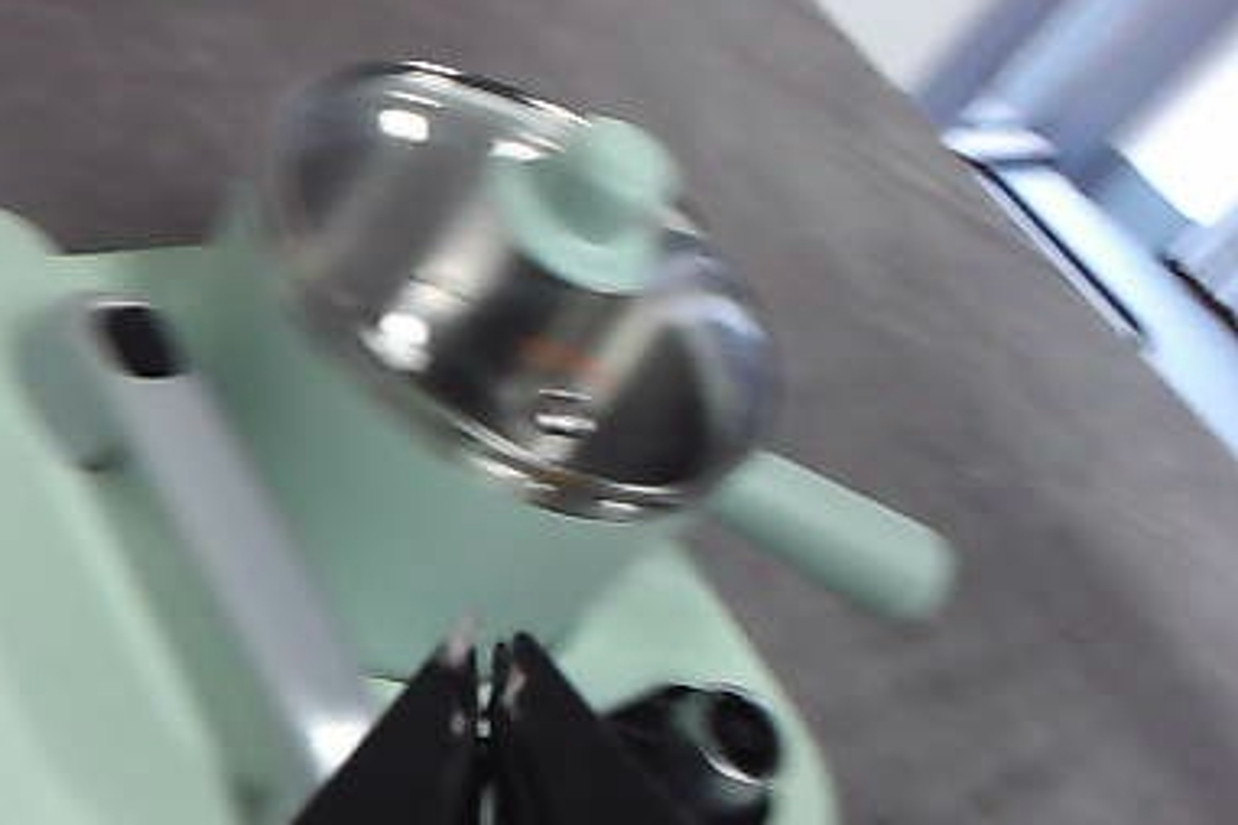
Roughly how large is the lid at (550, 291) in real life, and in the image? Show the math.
Real size ~ 15.5 cm
Opposite edges: (288, 104), (756, 438)
Apparent size = sqrt((756 - 288)**2 + (438 - 104)**2) = 575 px
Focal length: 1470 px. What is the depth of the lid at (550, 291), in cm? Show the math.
Depth = focal length * real size / apparent size = 1470 * 15.5 / 575 = 39.6 cm
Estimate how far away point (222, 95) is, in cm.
63.2
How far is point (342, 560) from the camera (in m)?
0.366
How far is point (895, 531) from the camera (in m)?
0.445
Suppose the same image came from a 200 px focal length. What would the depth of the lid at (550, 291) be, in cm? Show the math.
Depth = focal length * real size / apparent size = 200 * 15.5 / 575 = 5.4 cm
